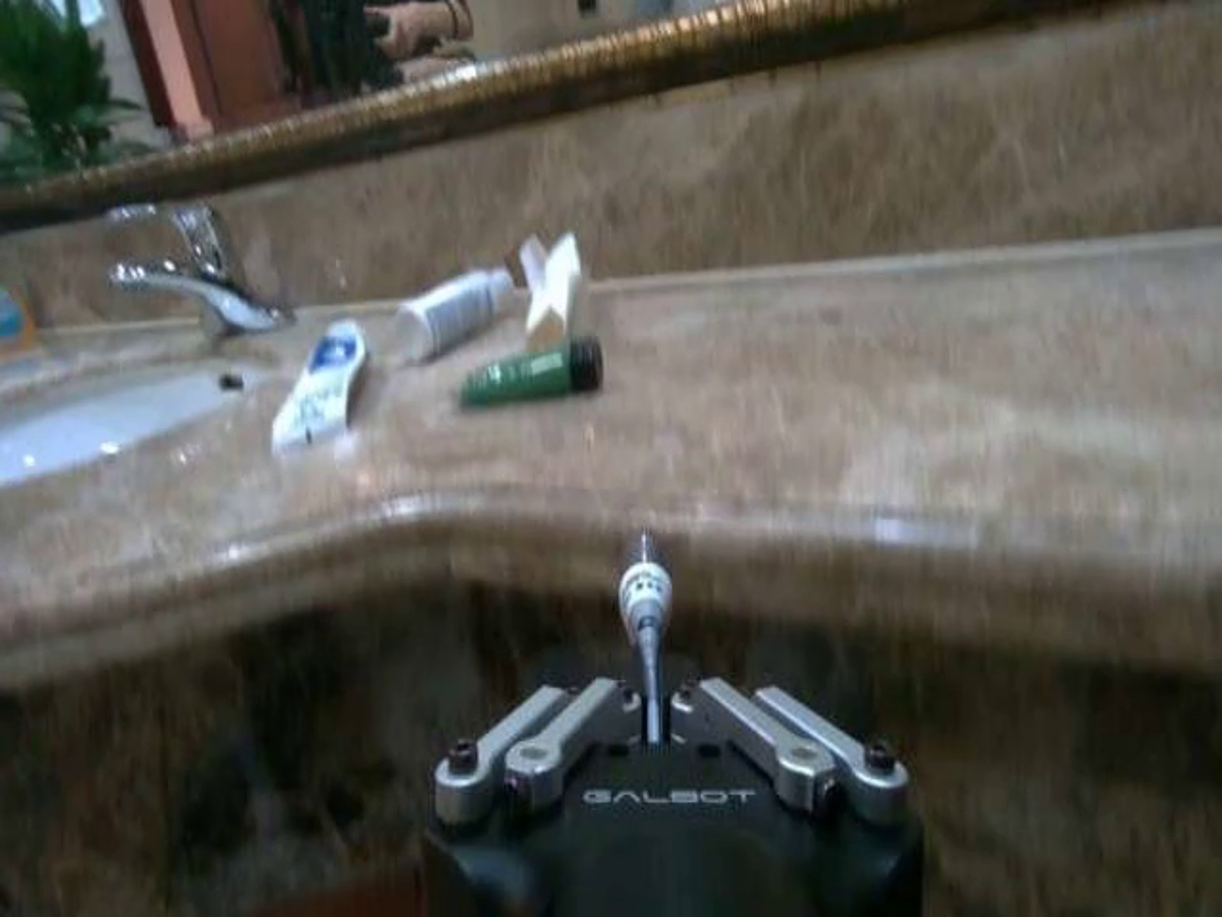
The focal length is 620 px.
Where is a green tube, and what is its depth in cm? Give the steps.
Position in the image: (562, 371)
Endpoints: (464, 384), (599, 362)
Apparent size = sqrt((599 - 464)^2 + (384 - 362)^2) = 137 px
Actual size ≈ 9.3 cm
Depth = focal length * actual size / apparent size = 620 * 9.3 / 137 = 42.1 cm
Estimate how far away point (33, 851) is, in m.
0.39
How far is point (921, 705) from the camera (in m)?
0.28
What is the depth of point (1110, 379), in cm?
30.6
